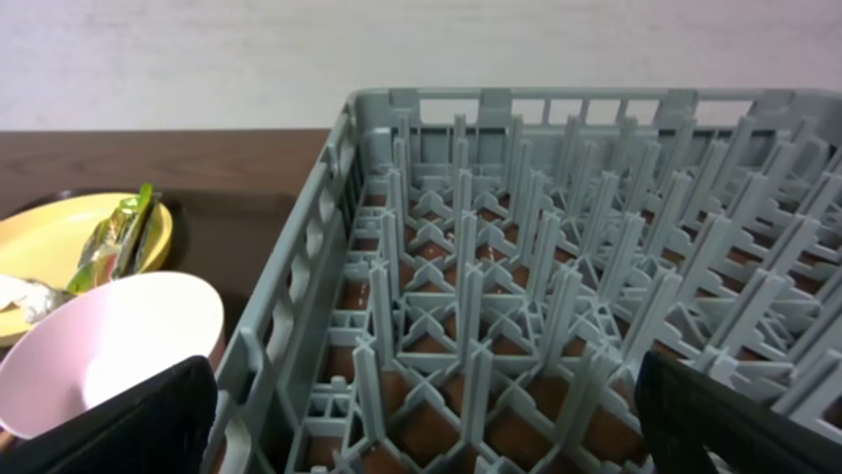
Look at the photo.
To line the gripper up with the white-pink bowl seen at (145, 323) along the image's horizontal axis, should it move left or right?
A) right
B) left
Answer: B) left
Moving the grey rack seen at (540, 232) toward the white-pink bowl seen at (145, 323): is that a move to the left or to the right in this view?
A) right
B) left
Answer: B) left
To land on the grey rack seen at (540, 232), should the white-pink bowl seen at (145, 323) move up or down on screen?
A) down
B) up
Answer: B) up
